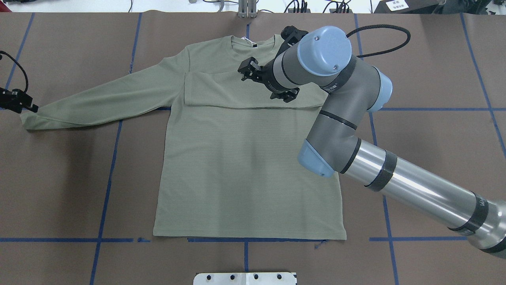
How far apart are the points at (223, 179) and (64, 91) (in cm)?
61.5
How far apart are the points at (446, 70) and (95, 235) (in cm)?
123.1
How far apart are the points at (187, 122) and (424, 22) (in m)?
0.943
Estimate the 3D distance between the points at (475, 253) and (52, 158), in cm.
123.7
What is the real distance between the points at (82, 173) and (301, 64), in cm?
72.2
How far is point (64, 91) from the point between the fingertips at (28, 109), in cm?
11.7
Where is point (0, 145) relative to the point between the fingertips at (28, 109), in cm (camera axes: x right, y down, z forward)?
-8.4, 10.9, -0.2
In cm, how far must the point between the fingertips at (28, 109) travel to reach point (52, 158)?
16.9
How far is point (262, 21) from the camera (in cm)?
102.5
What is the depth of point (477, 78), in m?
0.944
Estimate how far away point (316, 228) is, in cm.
76.5
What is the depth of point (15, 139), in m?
0.852
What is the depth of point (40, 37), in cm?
98.8
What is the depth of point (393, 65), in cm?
96.9
